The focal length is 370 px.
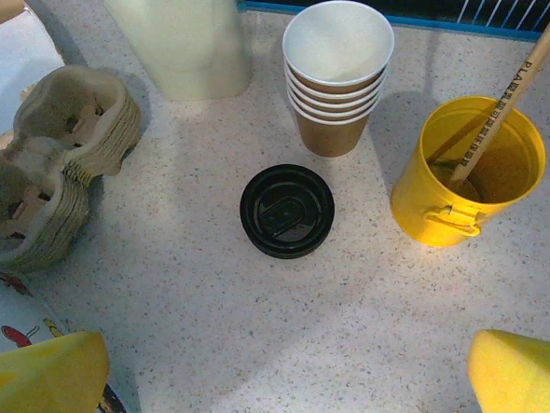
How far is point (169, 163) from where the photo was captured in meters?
0.43

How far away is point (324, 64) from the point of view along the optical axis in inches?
13.95

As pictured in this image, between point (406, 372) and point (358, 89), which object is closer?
point (358, 89)

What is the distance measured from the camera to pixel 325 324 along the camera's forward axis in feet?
1.13

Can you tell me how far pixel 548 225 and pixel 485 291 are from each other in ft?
0.33

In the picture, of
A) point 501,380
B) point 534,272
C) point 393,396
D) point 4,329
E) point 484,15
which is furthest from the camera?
point 484,15

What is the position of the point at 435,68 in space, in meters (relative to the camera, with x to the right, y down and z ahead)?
(0.198, -0.170, 0.446)

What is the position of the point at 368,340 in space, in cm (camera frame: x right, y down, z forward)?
(8.7, 12.5, 33.4)

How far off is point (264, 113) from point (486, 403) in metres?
0.40

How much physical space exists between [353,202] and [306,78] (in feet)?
0.50

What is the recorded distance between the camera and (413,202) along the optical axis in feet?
1.05

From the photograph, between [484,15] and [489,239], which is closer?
[489,239]

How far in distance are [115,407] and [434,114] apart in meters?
0.36

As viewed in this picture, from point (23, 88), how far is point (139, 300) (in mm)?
337

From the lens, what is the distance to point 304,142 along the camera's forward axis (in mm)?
401

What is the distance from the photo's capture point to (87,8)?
1.787 feet

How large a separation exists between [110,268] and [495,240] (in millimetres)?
397

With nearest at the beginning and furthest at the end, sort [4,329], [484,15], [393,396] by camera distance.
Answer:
[4,329]
[393,396]
[484,15]

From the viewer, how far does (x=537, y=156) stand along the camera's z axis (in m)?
0.27

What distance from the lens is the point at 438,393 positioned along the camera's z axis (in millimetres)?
312

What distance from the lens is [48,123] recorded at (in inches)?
15.39

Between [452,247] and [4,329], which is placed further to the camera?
[452,247]

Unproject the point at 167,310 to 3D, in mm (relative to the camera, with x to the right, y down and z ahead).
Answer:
(-107, 104, 363)
